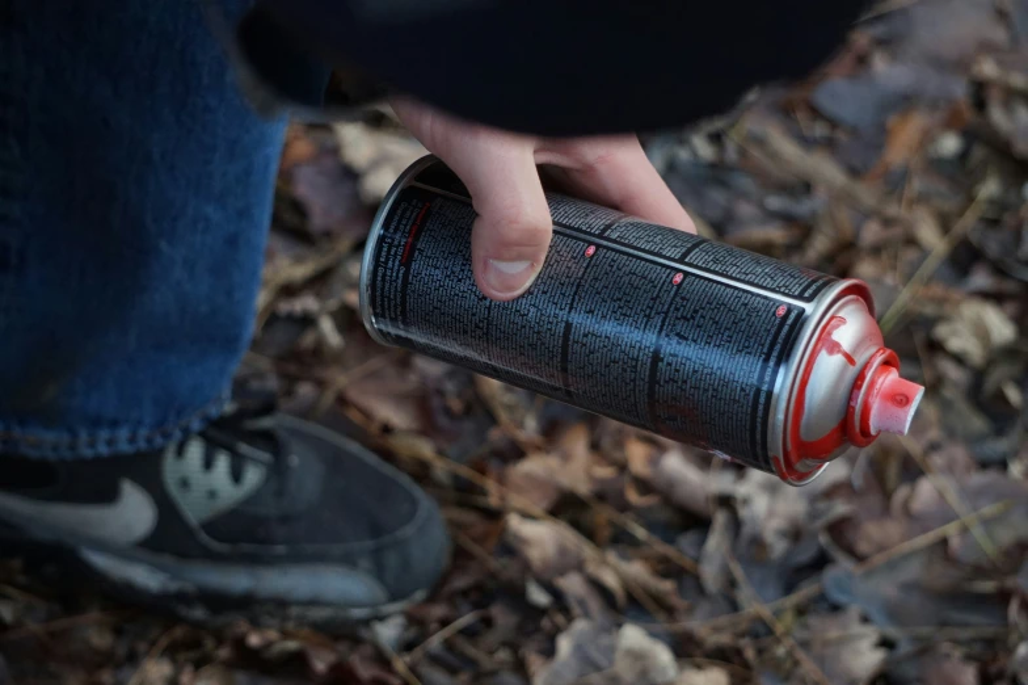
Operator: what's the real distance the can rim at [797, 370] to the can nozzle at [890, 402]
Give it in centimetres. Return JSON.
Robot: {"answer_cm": 3.6}
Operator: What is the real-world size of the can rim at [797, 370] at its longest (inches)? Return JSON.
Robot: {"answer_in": 2.6}
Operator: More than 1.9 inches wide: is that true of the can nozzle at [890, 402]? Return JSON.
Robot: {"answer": false}
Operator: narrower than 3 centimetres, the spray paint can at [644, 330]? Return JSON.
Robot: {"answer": false}
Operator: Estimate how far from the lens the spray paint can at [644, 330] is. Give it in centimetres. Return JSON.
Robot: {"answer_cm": 51.9}
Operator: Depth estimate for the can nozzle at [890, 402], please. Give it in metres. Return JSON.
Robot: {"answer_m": 0.517}
